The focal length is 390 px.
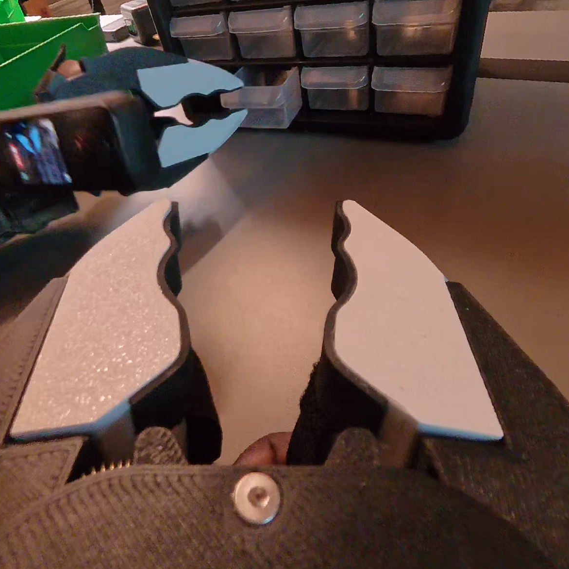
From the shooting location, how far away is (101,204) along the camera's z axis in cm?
32.8

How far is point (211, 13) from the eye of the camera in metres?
0.300

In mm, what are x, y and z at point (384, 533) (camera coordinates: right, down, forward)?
(11, 29, 53)

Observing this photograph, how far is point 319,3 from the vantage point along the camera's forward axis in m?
0.268

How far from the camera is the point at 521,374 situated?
77mm

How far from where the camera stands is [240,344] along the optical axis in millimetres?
222

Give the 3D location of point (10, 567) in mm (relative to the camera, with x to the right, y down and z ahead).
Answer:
(-31, 31, 47)

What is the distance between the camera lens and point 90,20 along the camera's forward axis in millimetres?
397

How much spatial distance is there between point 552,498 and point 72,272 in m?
0.097

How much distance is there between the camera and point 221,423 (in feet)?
0.643

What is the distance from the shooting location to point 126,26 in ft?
2.186

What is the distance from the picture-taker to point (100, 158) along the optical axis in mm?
168

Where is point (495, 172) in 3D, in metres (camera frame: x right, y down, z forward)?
(0.149, -0.083, 0.282)
